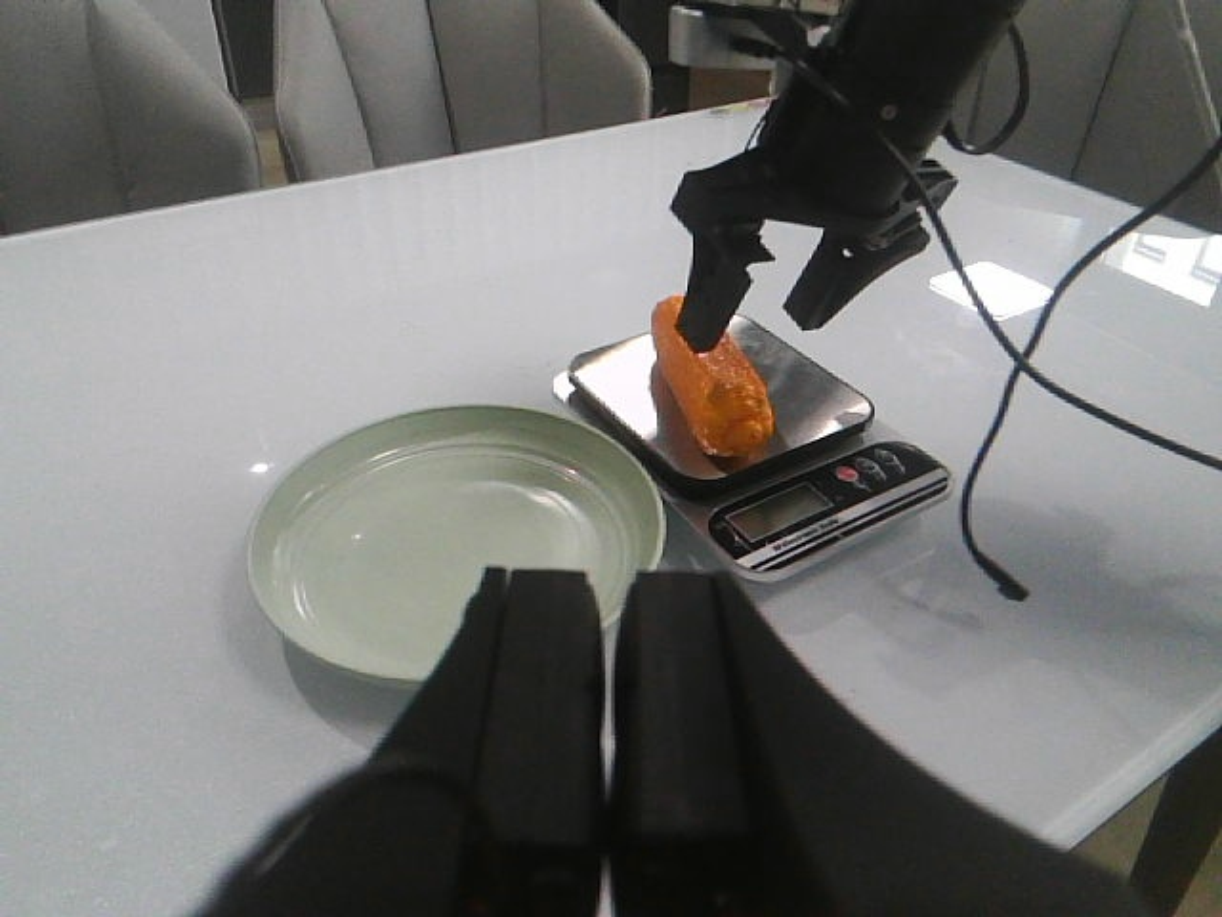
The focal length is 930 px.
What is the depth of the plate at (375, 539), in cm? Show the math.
Real span ≈ 19.4 cm
Edges: (256, 594), (647, 475)
Span in pixels = √((647 − 256)² + (594 − 475)²) = 409 px
Distance = focal length × real span ÷ span in pixels = 930 × 19.4 ÷ 409 = 44.1 cm
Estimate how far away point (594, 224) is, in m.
0.82
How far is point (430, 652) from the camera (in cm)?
41.1
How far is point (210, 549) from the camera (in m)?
0.47
